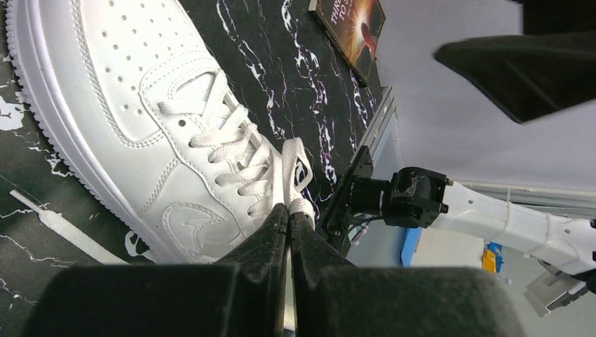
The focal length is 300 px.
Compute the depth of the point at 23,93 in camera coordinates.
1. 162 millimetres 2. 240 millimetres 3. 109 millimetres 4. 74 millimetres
1. 162 millimetres
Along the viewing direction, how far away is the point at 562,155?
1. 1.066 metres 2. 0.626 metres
2. 0.626 metres
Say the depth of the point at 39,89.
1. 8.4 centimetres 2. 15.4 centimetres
2. 15.4 centimetres
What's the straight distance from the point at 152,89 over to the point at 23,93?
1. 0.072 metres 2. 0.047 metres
1. 0.072 metres
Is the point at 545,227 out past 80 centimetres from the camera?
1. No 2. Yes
1. No
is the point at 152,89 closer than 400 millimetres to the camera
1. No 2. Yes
2. Yes
